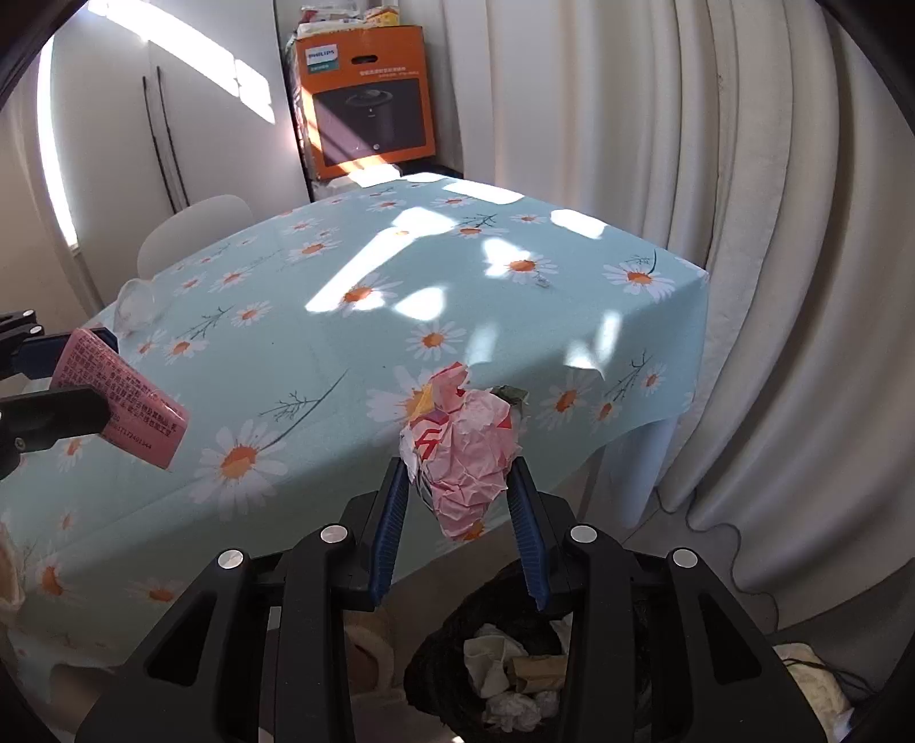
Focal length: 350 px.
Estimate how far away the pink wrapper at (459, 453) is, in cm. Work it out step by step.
Physical size ≈ 3.6 cm
Opposite edges: (407, 424), (505, 478)
Size in pixels = √((505 − 407)² + (478 − 424)²) = 112 px
Distance = focal length × physical size ÷ size in pixels = 350 × 3.6 ÷ 112 = 11.2 cm
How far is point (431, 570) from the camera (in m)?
0.759
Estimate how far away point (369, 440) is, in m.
0.159
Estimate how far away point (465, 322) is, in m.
0.219
